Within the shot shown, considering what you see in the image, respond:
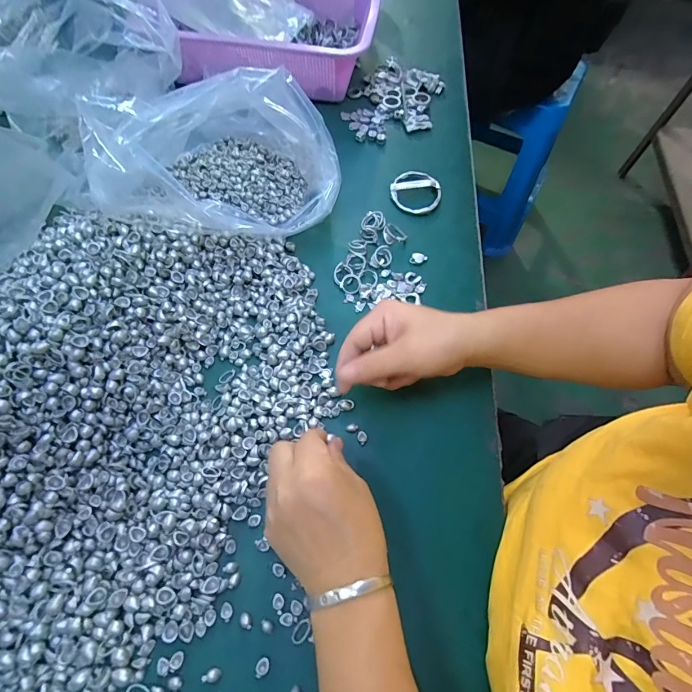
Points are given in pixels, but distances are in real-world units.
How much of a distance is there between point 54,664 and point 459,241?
19.52 inches

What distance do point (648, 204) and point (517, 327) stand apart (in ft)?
5.034

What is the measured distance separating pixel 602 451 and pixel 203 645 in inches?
11.28

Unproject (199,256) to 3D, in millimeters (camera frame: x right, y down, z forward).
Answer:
(-144, -88, 383)

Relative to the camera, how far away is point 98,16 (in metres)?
0.442

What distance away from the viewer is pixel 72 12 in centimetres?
44.1

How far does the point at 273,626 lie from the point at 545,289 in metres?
1.360

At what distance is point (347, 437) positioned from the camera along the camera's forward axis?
0.338m

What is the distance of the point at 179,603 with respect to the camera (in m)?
0.275

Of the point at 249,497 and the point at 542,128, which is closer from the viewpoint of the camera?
the point at 249,497

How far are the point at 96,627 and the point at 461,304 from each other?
397 mm

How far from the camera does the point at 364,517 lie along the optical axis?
25.3 centimetres

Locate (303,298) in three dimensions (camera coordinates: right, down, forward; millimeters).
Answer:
(-43, -47, 392)

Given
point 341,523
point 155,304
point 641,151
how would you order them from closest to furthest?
point 341,523 → point 155,304 → point 641,151

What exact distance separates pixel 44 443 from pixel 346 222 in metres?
0.350

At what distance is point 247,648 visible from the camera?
268 millimetres

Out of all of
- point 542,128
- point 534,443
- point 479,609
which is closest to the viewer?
point 479,609

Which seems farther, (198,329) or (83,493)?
(198,329)

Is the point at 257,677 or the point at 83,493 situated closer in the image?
the point at 257,677

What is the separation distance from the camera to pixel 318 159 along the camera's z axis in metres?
0.429

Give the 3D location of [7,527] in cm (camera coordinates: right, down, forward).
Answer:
(-22.8, 12.2, 26.3)

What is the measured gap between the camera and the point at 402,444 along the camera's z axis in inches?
13.29

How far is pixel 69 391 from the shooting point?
0.303 m
